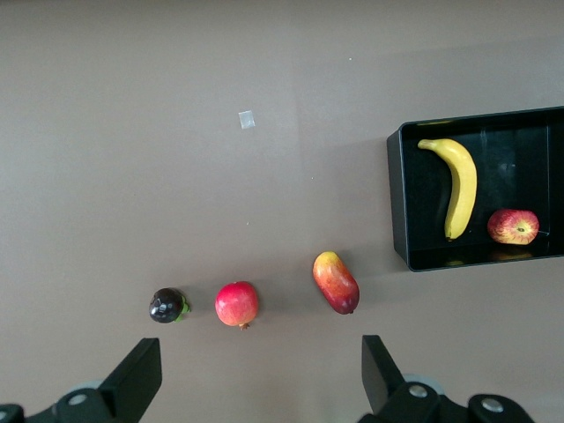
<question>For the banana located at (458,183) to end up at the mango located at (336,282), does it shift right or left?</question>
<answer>Left</answer>
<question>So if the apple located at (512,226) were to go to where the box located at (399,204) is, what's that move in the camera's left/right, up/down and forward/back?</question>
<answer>Left: 19.8 centimeters, up: 3.8 centimeters, back: 0.6 centimeters</answer>
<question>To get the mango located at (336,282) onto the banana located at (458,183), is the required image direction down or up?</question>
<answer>Up</answer>
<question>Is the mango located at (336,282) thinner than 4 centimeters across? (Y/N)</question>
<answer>N</answer>
